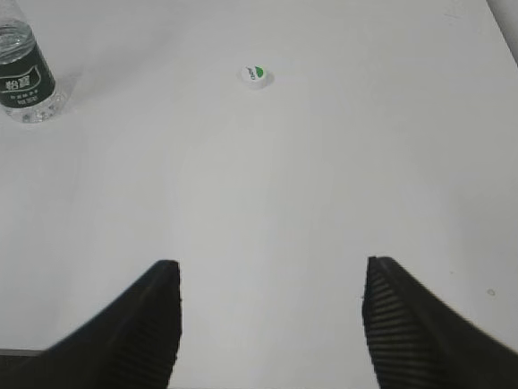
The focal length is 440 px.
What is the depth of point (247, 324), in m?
0.36
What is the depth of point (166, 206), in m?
0.43
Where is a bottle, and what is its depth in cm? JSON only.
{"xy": [28, 93], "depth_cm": 42.2}
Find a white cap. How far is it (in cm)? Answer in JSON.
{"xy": [254, 76], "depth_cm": 54.5}
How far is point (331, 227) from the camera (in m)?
0.42
